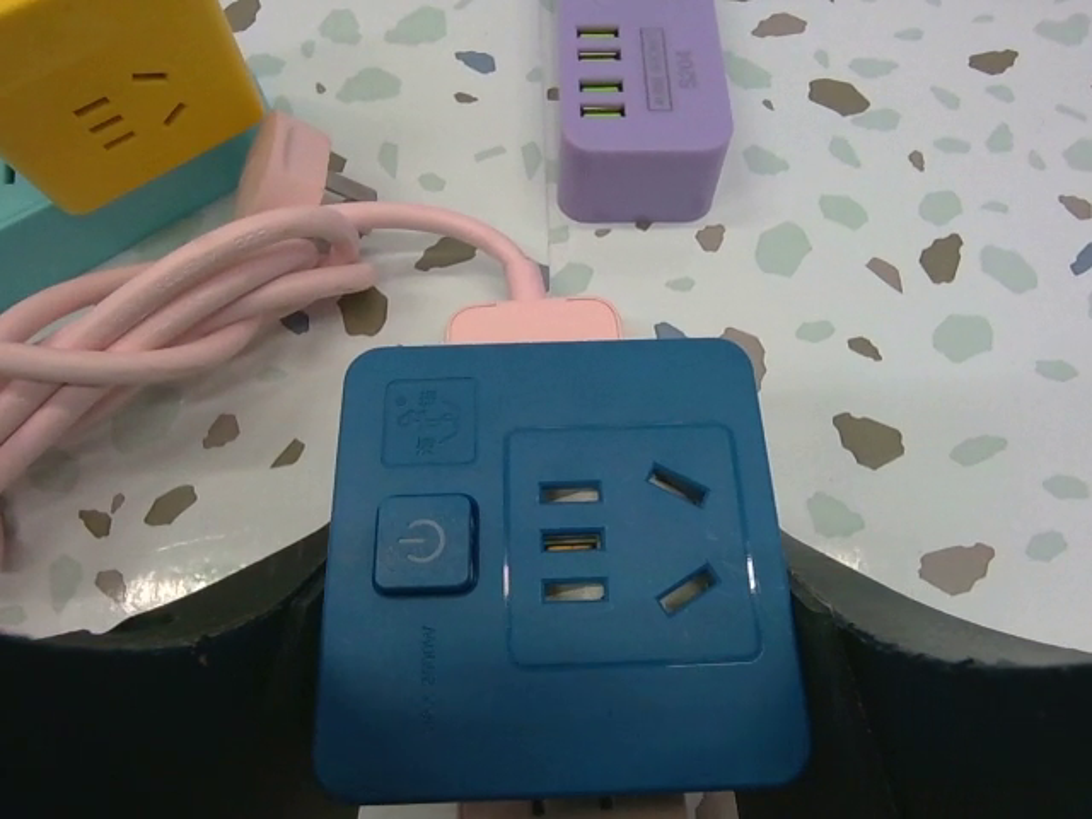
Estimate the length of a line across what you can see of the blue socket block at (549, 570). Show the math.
Actual size ≈ 5.7 cm
Edges: (329, 578), (784, 562)
Apparent size = √((784 − 329)² + (578 − 562)²) = 455 px
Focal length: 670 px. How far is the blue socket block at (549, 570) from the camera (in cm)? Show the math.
Distance from the camera = focal length × actual size ÷ apparent size = 670 × 5.7 ÷ 455 = 8.4 cm
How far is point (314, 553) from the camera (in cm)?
10.2
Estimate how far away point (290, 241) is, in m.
0.162
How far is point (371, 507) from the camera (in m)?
0.086
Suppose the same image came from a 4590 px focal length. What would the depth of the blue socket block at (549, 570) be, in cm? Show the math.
Distance from the camera = focal length × actual size ÷ apparent size = 4590 × 5.7 ÷ 455 = 57.5 cm
